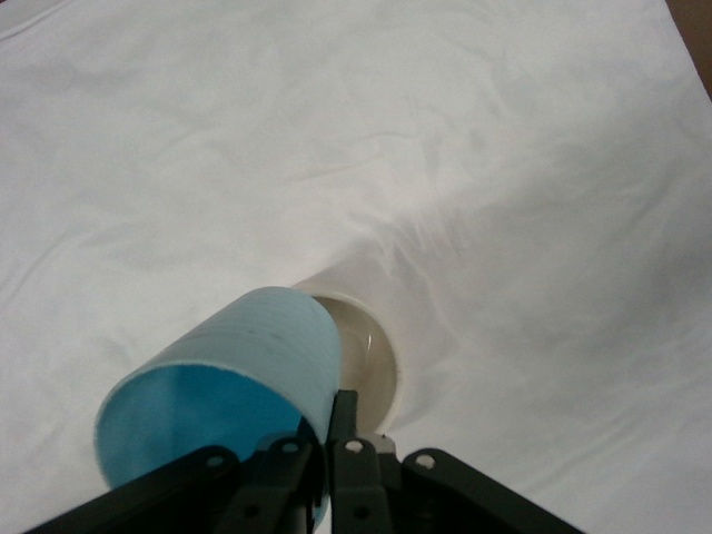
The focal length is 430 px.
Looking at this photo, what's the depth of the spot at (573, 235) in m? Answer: 0.309 m.
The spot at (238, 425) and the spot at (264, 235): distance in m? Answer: 0.139 m.
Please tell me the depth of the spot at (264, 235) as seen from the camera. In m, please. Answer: 0.293 m.
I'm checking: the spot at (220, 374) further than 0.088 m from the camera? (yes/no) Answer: Yes.
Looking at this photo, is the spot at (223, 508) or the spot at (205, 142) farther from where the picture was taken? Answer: The spot at (205, 142).
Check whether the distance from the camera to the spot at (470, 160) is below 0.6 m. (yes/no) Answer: Yes.
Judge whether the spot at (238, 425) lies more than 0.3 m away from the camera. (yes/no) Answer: No.
